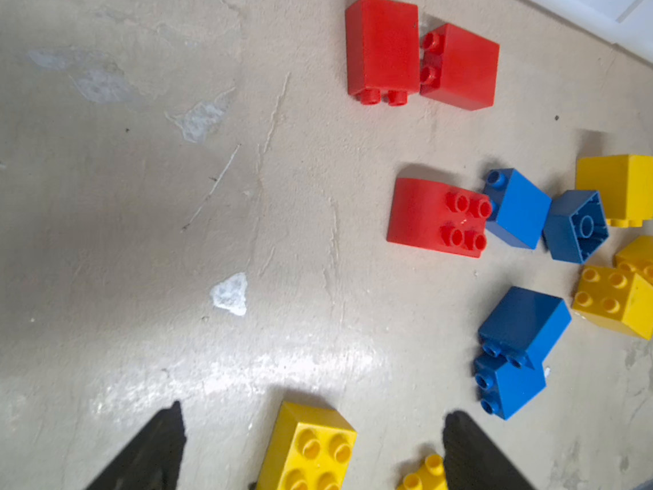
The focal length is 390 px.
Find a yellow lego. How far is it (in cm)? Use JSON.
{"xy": [313, 441], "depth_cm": 16.5}
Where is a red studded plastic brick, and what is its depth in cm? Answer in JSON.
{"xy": [438, 215], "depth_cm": 19.1}
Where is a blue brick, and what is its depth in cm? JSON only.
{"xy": [576, 229], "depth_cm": 24.0}
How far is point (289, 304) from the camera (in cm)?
18.0
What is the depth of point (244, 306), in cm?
17.1
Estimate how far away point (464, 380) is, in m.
0.23
